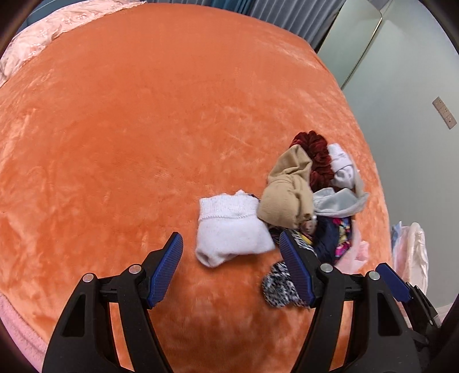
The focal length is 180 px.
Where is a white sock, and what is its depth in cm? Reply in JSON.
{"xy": [229, 227], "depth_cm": 12.9}
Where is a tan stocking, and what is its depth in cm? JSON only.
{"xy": [290, 186], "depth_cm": 14.6}
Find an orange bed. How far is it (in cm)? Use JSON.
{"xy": [129, 129], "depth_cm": 18.5}
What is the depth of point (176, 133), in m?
0.200
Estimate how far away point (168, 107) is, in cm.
21.7
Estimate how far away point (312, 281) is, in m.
0.068
